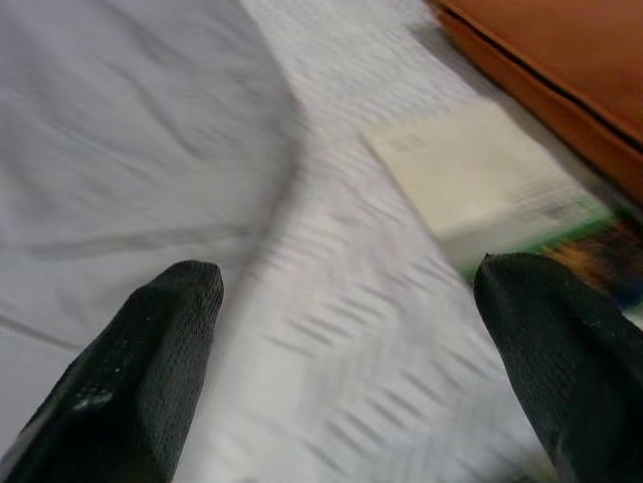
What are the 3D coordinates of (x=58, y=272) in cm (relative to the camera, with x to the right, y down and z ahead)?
(-14.4, 1.8, 21.8)

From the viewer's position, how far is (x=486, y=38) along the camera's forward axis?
0.44 meters

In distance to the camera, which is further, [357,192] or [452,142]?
[452,142]

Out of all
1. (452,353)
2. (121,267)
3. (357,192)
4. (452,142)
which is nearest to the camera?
(121,267)

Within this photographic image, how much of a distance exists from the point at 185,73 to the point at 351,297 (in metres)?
0.24

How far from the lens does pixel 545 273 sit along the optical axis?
0.08 m

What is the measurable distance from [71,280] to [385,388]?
0.20 meters

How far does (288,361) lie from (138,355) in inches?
8.26

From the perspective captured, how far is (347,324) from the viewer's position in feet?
0.92

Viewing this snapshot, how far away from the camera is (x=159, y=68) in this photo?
34.9cm

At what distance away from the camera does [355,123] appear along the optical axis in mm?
392

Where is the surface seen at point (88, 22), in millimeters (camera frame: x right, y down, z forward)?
(-215, -196, 366)

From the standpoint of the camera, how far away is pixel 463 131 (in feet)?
1.32

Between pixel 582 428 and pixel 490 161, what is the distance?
354 mm

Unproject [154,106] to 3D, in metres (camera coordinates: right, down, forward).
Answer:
(-0.140, -0.109, 0.332)

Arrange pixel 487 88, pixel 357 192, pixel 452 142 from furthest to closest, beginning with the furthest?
pixel 487 88 > pixel 452 142 > pixel 357 192

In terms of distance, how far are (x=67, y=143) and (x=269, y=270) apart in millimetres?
181

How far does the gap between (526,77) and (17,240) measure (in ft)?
1.49

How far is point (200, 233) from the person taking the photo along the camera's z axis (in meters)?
0.26

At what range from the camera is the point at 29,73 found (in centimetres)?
33.7

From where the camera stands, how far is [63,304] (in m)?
0.21

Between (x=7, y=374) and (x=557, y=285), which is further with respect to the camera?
(x=7, y=374)
